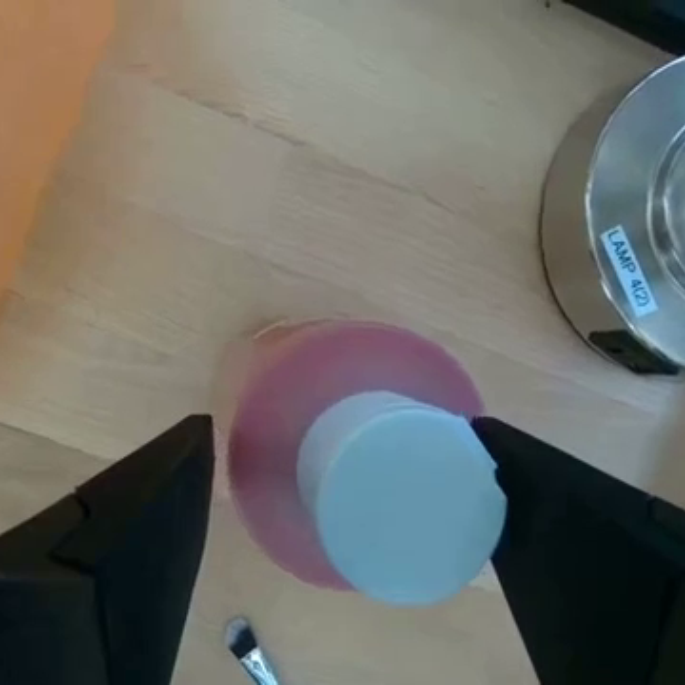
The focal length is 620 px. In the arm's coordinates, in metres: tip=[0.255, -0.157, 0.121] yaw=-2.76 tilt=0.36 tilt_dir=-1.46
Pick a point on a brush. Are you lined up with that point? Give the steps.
Brush: at (240, 636)
Going straight down, the gripper lands at: (350, 442)
Error right in the picture ≈ -0.017 m
Error up in the picture ≈ -0.101 m
Picture right, in the arm's axes = (cos(yaw), sin(yaw)) = (cos(-2.76), sin(-2.76)) = (-0.928, -0.372)
Picture up, in the arm's axes = (-sin(yaw), cos(yaw)) = (0.372, -0.928)
Move = error right × picture right + error up × picture up = -0.017 × (-0.928, -0.372) + (-0.101) × (0.372, -0.928) = (-0.022, 0.100) m
Goal = tip + move = (0.255, -0.157) + (-0.022, 0.100) = (0.233, -0.057) m
Length of the move = √((-0.022)² + 0.100²) = 0.102 m
Lined up (within 0.02 m)? 0.102 ≥ 0.02, so no
